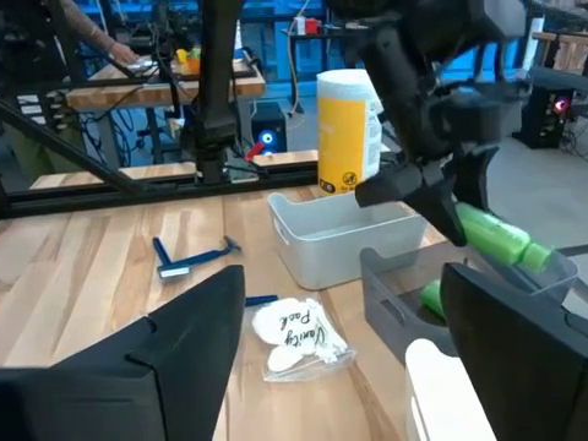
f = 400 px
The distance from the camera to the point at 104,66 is 195.9 cm.
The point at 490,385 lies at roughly 8.2 cm from the camera.
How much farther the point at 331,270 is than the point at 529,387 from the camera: 42.0 cm.
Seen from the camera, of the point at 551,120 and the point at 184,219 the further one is the point at 551,120.
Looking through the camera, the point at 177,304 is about 8.1 cm away.
